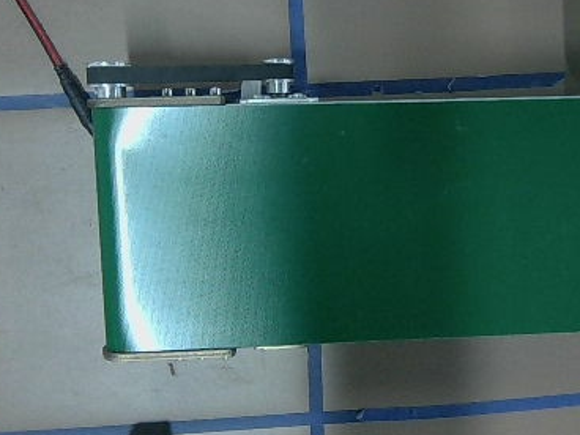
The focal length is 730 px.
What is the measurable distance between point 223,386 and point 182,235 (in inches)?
5.94

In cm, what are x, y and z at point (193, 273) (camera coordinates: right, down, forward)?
(-5.8, 3.3, 44.7)

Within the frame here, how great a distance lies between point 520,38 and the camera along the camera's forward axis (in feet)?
1.631

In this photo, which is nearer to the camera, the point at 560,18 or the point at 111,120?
the point at 111,120

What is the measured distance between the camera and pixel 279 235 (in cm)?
44.2

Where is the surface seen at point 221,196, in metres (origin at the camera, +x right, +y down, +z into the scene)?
(-0.041, -0.013, 0.439)

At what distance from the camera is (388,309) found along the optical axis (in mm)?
449

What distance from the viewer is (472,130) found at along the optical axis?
1.411ft

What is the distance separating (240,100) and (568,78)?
0.769 feet

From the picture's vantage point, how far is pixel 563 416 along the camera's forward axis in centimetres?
54.7

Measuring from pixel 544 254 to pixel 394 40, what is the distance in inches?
6.96

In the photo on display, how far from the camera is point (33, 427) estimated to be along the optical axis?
548 mm

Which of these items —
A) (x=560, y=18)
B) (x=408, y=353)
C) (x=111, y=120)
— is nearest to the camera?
(x=111, y=120)

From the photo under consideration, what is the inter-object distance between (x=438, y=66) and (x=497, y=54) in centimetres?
4.2

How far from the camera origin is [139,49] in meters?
0.500

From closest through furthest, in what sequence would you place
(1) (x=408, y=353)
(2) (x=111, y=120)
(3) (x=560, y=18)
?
1. (2) (x=111, y=120)
2. (3) (x=560, y=18)
3. (1) (x=408, y=353)

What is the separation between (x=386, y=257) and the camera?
1.457 feet

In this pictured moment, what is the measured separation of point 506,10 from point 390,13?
3.22 inches

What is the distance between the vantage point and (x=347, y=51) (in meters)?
0.499

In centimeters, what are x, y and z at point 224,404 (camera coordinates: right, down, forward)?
(-4.7, 13.5, 54.5)

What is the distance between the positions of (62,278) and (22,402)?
9.6cm

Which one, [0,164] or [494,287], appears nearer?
[494,287]
